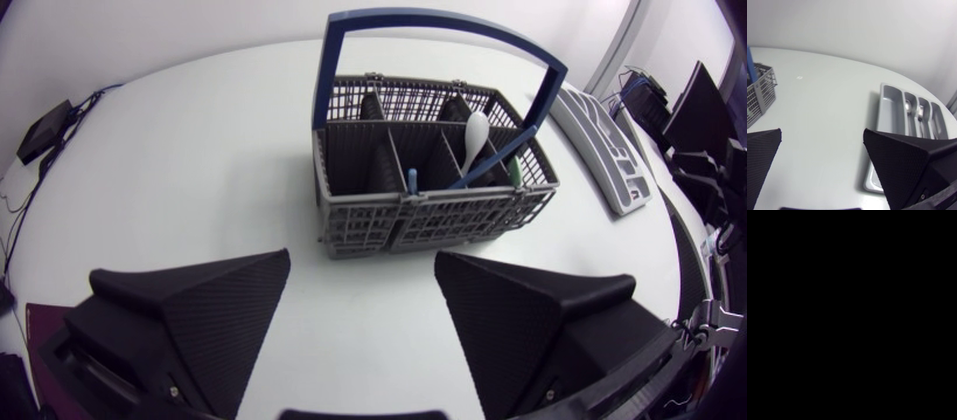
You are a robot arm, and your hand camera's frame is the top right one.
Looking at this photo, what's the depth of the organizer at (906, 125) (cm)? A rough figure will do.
It's 35 cm away.

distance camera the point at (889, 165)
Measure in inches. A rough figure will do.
Estimated at 3 in.

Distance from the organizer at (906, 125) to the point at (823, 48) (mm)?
About 580 mm, straight-line.

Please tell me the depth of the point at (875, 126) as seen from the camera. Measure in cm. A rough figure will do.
I'd say 40 cm.

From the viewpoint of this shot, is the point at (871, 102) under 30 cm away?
No.

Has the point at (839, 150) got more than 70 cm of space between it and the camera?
No.

